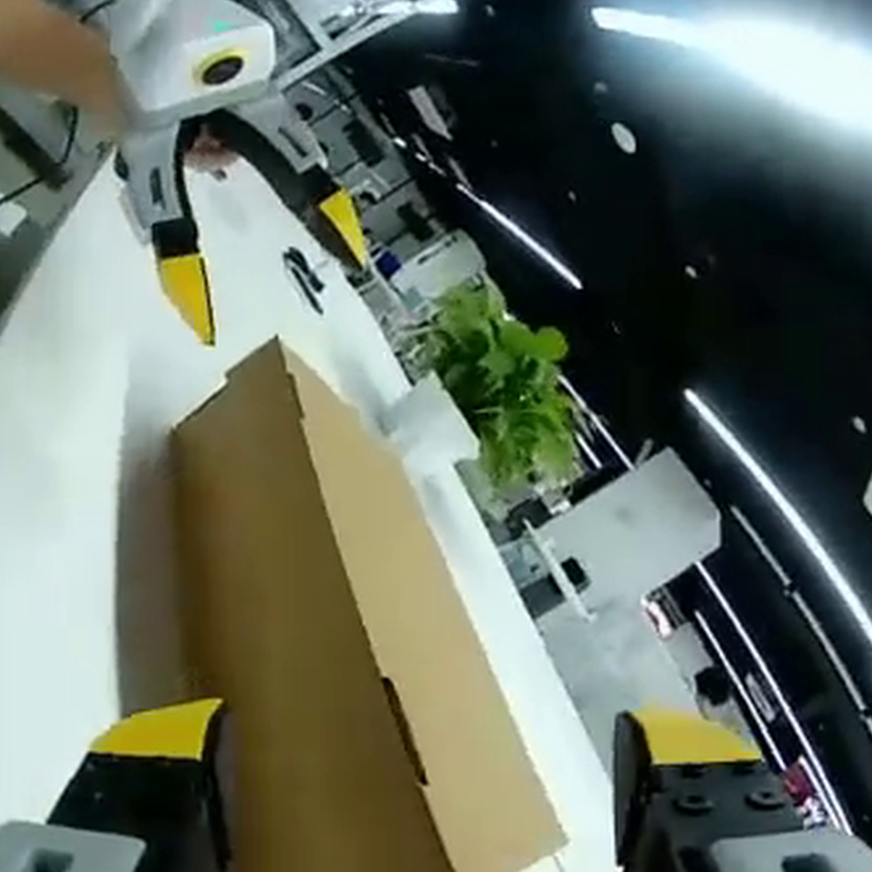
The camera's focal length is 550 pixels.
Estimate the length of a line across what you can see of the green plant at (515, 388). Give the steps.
Actual size ≈ 36.0 cm
Edges: (462, 290), (563, 475)
Apparent size = √((563 - 462)² + (475 - 290)²) = 211 px
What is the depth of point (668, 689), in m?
1.103
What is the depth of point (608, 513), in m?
4.971
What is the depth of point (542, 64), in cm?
292.1
